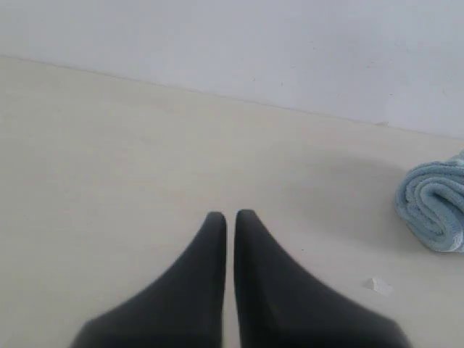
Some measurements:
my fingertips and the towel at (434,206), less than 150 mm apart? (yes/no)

No

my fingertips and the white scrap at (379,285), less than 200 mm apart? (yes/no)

No

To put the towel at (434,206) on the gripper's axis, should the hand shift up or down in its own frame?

Down

